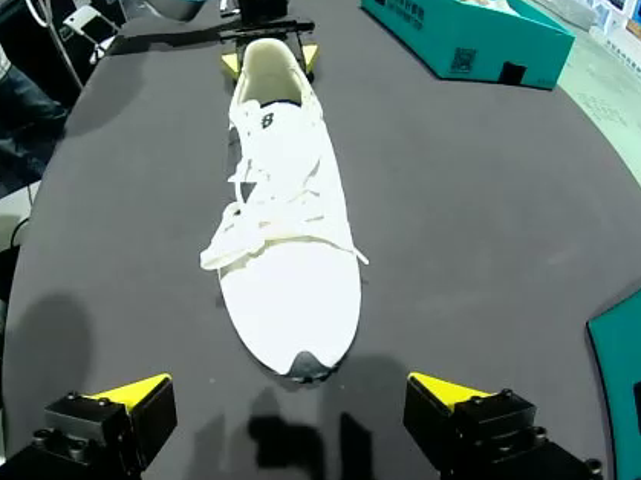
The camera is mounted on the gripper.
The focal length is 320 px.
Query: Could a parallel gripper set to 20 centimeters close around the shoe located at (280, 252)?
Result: Yes
